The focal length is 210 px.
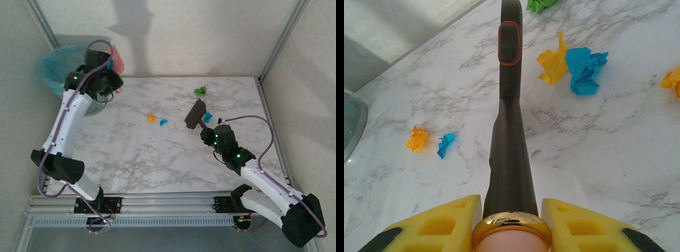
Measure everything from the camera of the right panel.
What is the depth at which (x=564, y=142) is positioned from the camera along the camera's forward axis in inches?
9.67

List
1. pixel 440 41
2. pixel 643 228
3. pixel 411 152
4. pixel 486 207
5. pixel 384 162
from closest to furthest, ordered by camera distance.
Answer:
pixel 486 207
pixel 643 228
pixel 411 152
pixel 384 162
pixel 440 41

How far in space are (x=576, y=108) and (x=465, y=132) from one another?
7.15 inches

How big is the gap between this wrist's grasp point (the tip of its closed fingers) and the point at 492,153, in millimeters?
31

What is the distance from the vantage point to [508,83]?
16.0 centimetres

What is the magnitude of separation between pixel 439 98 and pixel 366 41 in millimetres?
349

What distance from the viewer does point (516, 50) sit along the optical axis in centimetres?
14.8

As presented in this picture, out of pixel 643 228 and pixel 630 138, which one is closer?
pixel 643 228

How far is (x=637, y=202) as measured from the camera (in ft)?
0.617

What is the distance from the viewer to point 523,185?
8.8 centimetres

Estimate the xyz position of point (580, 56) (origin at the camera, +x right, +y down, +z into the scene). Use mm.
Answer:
(80, -84, 243)

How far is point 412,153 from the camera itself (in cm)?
39.5

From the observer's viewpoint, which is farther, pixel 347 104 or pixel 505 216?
pixel 347 104

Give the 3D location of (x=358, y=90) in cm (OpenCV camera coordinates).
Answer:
(-51.2, -12.3, 68.5)

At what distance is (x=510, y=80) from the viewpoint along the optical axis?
0.520 feet

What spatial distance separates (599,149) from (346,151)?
60.0cm

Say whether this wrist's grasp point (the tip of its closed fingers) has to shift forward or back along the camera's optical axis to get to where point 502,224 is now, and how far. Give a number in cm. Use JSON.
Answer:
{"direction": "back", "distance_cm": 2.4}

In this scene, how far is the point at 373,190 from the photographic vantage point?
1.370 ft

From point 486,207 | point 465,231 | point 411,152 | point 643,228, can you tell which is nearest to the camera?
point 465,231

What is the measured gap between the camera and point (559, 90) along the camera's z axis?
27.7 cm

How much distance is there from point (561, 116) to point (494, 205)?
0.199 meters

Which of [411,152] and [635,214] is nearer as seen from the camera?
[635,214]

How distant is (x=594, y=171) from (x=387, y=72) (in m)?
0.641

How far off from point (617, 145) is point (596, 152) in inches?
0.87

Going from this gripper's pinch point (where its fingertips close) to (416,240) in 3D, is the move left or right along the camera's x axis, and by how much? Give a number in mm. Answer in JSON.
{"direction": "left", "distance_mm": 28}

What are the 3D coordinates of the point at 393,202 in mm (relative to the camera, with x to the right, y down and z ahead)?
(-214, 135, 370)

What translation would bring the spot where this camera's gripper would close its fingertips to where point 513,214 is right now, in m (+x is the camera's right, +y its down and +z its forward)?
(0.000, -0.006, -0.021)
